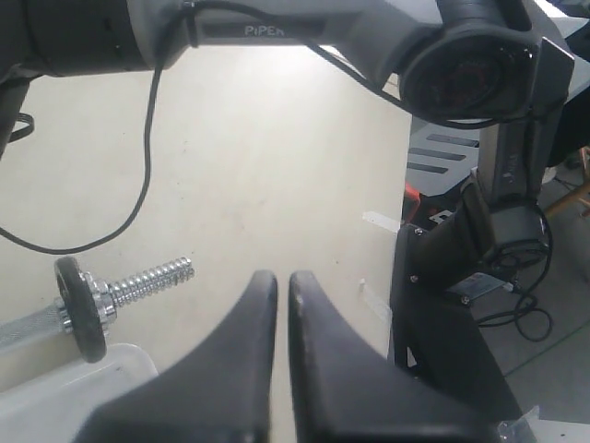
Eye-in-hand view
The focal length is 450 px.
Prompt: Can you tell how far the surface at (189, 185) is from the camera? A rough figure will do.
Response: 0.55 m

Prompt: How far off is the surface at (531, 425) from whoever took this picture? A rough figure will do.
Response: 0.62 m

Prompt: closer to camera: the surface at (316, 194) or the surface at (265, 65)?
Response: the surface at (316, 194)

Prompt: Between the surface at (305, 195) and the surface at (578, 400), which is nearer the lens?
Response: the surface at (305, 195)

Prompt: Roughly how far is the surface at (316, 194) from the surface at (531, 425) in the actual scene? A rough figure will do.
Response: 0.43 m

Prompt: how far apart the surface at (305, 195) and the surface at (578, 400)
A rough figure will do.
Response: 1.76 m

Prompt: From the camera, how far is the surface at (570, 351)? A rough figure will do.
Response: 1.87 m

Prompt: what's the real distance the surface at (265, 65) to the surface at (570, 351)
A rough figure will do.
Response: 1.85 m

